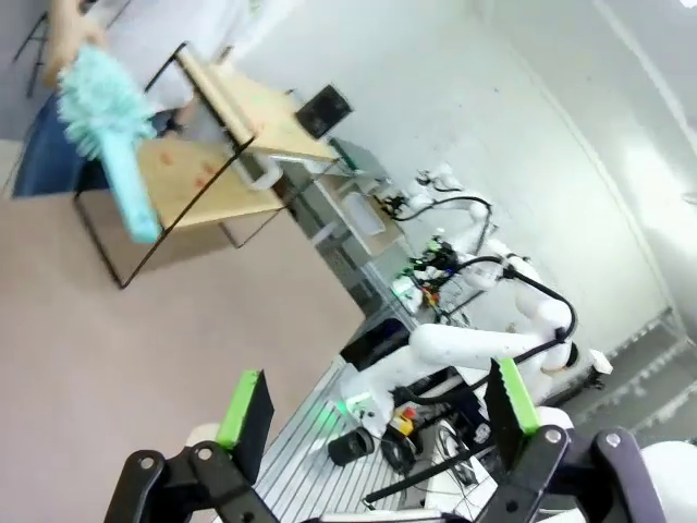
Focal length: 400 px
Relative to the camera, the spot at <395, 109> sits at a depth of 3.60 m.
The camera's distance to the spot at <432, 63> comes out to 3.39 m.
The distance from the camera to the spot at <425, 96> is 3.50 m.
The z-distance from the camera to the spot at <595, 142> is 2.91 m.
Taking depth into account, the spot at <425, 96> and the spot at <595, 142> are 1.65 m apart.
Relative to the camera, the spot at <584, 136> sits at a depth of 3.07 m.
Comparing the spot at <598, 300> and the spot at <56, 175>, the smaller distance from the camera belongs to the spot at <56, 175>.
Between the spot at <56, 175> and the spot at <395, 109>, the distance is 3.34 m.
